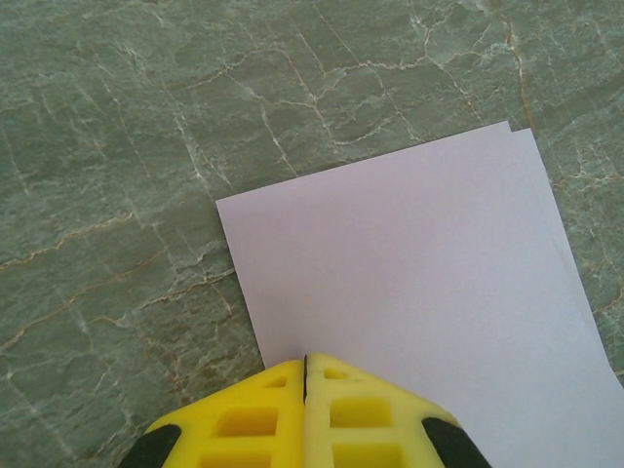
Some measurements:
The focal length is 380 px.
Question: fingertips to the paper located at (416, 263) under 3 centimeters? Format: JSON
Answer: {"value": false}

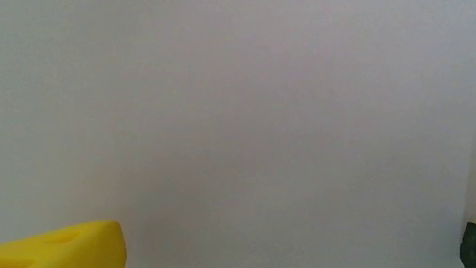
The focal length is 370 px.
Question: fingertips to the paper located at (238, 71) under 8 centimeters? Format: JSON
Answer: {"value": true}

